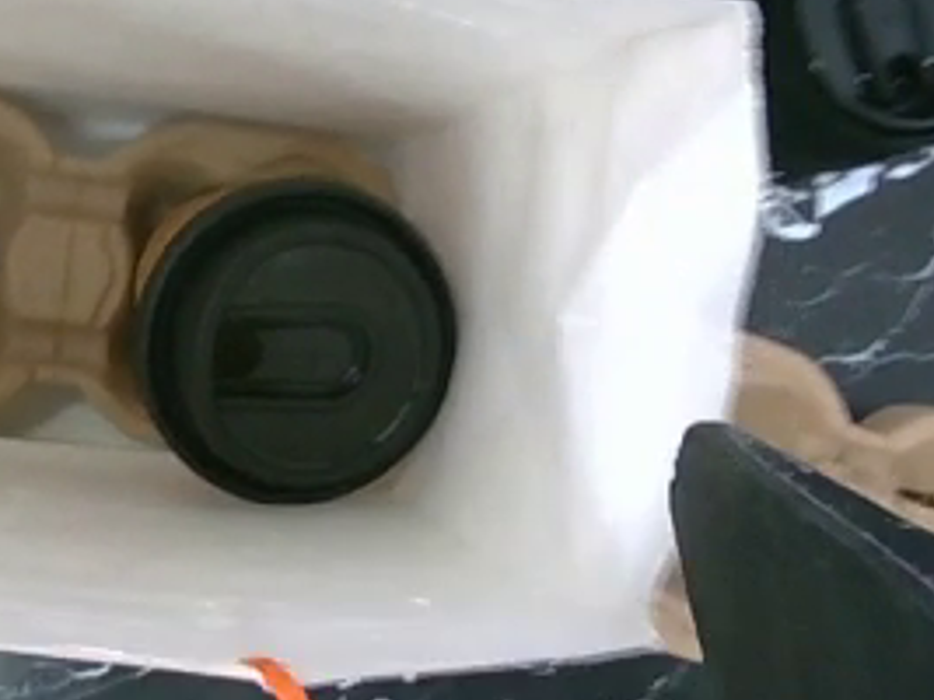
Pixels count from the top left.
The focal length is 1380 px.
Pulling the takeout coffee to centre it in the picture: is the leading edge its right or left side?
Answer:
Right.
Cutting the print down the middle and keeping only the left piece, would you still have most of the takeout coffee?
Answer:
Yes.
